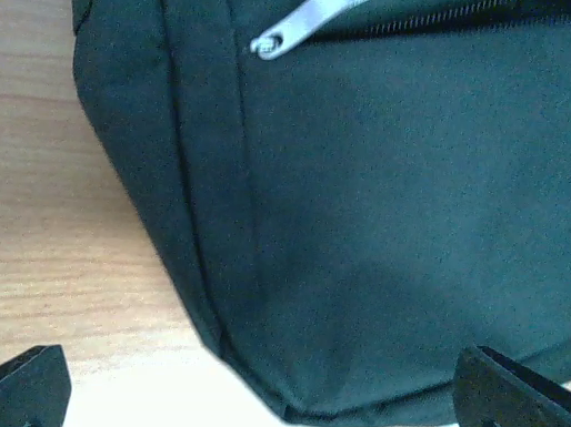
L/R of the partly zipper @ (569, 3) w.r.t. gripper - right
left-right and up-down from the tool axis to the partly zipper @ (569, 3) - right by 3.7 in and up by 3.0 in
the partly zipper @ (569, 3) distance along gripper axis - 3.0 in
